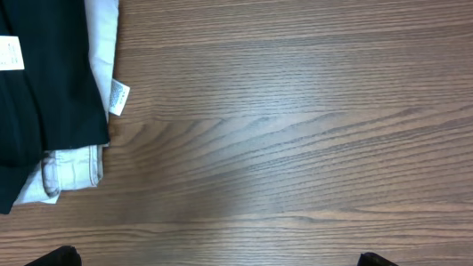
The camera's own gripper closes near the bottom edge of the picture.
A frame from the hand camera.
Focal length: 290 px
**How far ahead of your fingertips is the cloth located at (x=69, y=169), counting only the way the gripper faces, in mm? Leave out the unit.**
184

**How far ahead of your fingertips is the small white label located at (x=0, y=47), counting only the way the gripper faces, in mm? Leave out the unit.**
174

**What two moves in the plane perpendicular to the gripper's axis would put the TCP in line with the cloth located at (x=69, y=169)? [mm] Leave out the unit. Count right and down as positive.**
[-150, 62]

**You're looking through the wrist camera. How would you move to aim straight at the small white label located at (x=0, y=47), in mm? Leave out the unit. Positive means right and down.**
[-175, -53]

